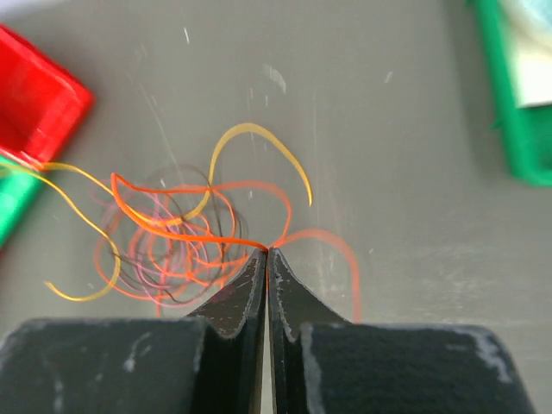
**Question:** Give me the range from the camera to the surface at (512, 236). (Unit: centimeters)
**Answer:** 30 cm.

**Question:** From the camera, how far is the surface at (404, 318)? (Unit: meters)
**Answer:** 0.32 m.

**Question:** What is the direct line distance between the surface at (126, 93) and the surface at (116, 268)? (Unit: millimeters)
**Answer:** 229 mm.

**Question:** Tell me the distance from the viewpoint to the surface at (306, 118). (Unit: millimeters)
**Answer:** 371 mm.

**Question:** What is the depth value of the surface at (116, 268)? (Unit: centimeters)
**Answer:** 42 cm.

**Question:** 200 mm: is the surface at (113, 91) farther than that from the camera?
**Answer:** Yes.

